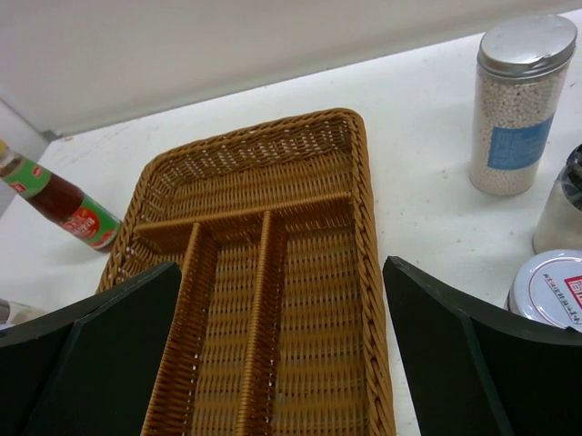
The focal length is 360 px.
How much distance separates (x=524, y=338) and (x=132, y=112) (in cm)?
78.6

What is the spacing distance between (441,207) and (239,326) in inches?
9.35

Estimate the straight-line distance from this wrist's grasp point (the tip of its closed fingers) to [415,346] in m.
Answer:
0.061

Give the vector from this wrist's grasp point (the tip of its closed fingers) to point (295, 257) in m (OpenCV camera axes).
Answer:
(0.008, 0.019, 0.229)

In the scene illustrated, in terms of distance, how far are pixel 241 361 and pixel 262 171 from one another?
9.37 inches

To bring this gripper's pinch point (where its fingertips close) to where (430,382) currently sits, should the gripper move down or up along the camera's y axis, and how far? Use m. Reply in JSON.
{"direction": "down", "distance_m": 0.026}

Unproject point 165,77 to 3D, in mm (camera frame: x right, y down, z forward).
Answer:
(-229, -260, 643)

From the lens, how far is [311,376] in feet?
1.010

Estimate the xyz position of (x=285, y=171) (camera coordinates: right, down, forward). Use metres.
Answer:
(-0.008, -0.063, 0.454)

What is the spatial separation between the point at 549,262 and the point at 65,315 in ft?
0.807

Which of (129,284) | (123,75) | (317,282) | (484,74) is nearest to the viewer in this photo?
(129,284)

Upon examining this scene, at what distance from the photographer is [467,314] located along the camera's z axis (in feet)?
0.273

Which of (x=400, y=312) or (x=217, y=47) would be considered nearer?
(x=400, y=312)

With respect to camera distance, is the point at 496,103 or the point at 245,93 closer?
the point at 496,103

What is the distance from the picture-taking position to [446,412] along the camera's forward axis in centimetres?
8.8

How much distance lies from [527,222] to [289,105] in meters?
0.359

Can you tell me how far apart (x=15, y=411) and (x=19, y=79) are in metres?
0.835

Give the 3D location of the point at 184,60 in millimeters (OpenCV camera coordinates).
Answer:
(-185, -275, 607)

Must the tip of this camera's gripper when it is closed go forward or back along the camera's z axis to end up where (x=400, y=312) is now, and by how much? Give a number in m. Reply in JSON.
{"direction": "back", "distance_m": 0.024}

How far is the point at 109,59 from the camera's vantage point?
619 mm

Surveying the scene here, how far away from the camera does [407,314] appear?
11.7 centimetres

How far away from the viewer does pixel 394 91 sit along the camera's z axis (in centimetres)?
48.5

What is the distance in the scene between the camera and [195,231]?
379 mm

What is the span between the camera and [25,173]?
0.393m

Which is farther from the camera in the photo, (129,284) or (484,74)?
(484,74)

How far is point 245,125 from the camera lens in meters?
0.554

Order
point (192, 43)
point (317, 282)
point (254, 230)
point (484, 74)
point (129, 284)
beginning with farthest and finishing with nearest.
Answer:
point (192, 43) > point (254, 230) > point (317, 282) > point (484, 74) > point (129, 284)
